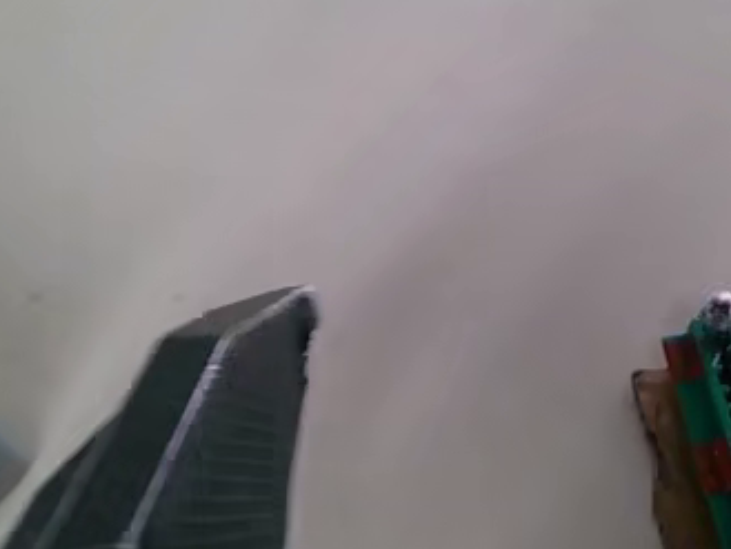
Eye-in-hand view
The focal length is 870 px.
**The surface at (661, 23) from the surface at (616, 350), distance?
[a] 3.3 inches [b] 1.6 inches**
[a] 3.3 inches

**How far is the surface at (554, 441) from the surface at (285, 441)?
[a] 3.6 inches [b] 2.4 inches**
[b] 2.4 inches

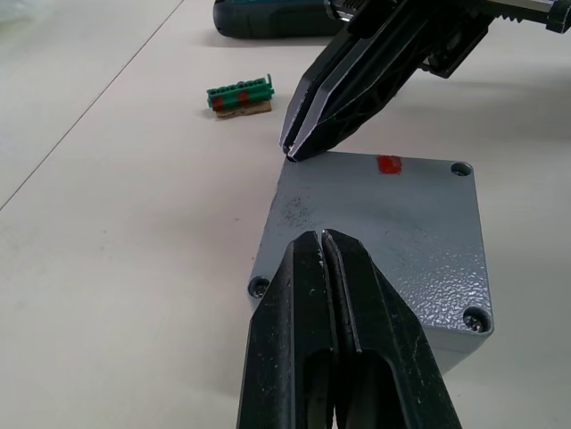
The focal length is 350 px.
**The small green block at (239, 96) from the flat grey lid at (384, 232), distance?
[a] 3.8 inches [b] 12.4 inches [c] 6.9 inches**
[c] 6.9 inches

**How far is the surface at (133, 233) from the surface at (277, 291)?
[a] 6.5 inches [b] 10.5 inches**
[a] 6.5 inches

